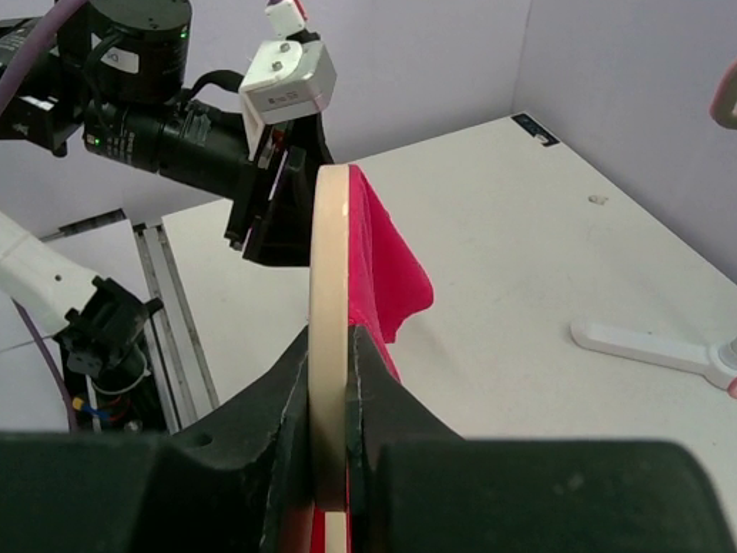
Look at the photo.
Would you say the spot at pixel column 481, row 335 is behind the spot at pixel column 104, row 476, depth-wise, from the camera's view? Yes.
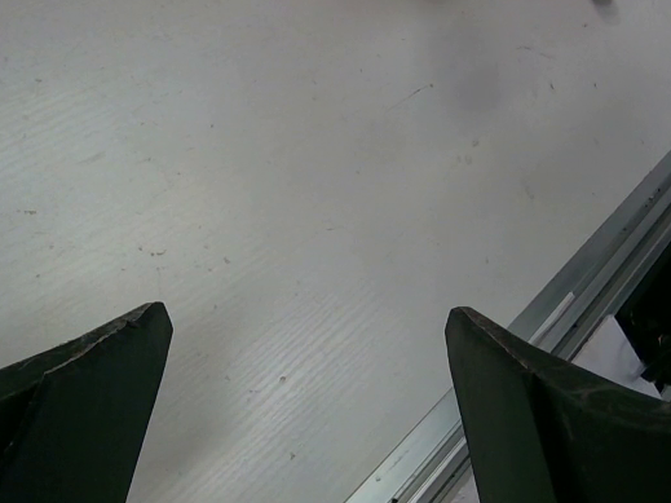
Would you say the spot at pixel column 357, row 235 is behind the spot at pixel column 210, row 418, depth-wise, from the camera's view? Yes.
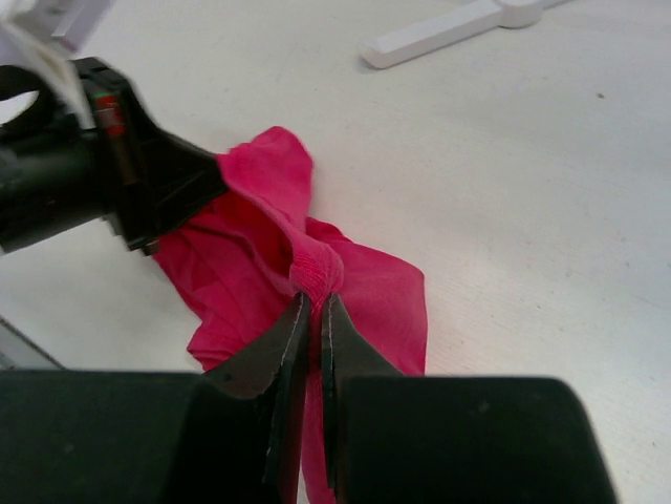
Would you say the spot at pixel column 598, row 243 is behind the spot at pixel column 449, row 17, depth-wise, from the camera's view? No.
